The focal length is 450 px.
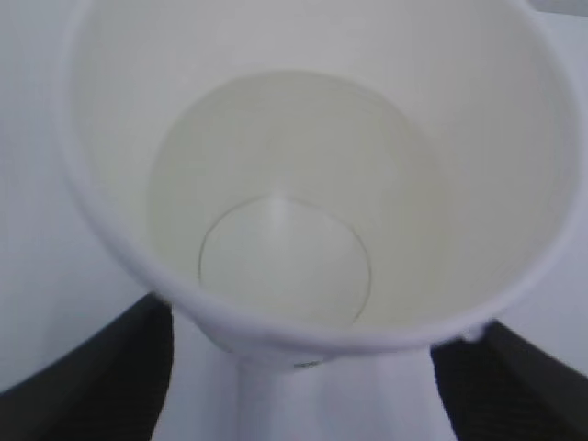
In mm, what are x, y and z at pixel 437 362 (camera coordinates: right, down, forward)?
(36, 39, 114)

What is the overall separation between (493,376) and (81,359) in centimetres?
7.8

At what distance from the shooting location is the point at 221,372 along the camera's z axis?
0.567ft

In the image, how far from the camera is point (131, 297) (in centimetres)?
18.8

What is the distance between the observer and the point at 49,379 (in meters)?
0.08

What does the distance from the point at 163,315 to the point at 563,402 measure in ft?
0.28

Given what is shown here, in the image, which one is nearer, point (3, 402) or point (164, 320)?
point (3, 402)

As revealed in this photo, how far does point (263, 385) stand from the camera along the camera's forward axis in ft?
0.57

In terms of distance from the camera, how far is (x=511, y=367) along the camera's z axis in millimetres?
82

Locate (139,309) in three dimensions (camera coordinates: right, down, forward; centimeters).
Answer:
(-3.7, 2.4, 10.5)

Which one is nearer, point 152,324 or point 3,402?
point 3,402

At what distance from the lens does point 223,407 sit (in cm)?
16.7

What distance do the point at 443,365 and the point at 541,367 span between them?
0.03 meters

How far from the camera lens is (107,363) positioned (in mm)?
84

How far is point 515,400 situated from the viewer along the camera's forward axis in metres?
0.08

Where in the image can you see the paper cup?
(304, 55)
